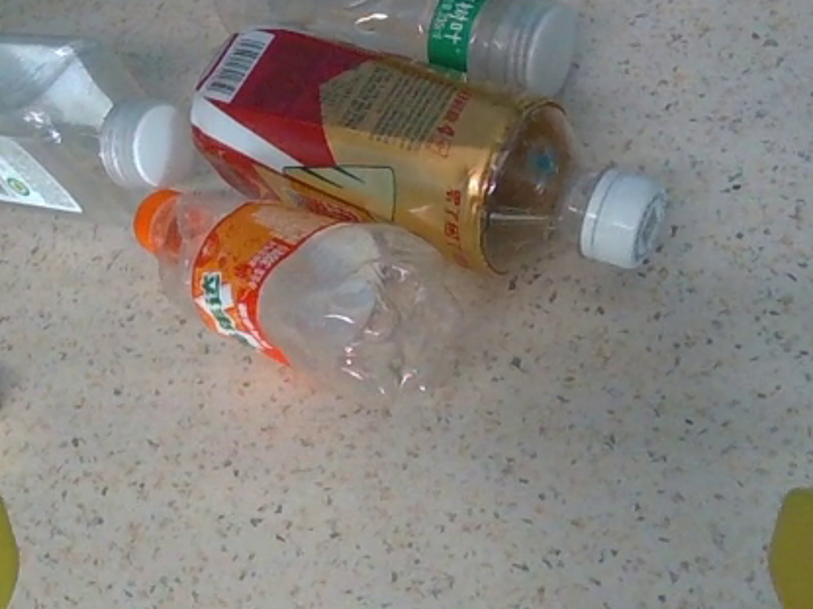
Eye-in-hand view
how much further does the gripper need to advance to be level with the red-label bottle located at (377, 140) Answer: Only counting the approach direction, the red-label bottle located at (377, 140) is forward of the fingertip plane by 7.2 in.
